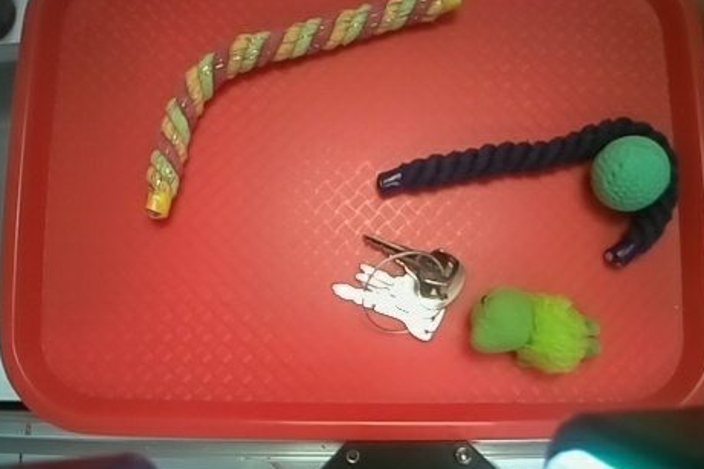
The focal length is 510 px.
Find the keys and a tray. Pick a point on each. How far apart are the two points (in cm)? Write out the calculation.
Keys: at (405, 292), depth ≈ 28.0 cm
Tray: at (40, 243), depth ≈ 28.2 cm
Difference across the image ≈ 21.2 cm
Depth difference = 28.2 − 28.0 = 0.2 cm
Total distance = √(difference across the image² + depth difference²) = √(21.2² + 0.2²) = 21.2 cm
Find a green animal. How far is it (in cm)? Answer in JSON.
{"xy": [533, 330], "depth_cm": 25.7}
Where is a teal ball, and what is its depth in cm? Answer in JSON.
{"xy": [629, 173], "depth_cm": 25.3}
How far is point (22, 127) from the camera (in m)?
0.28
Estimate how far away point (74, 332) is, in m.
0.28
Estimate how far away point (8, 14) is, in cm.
28.7
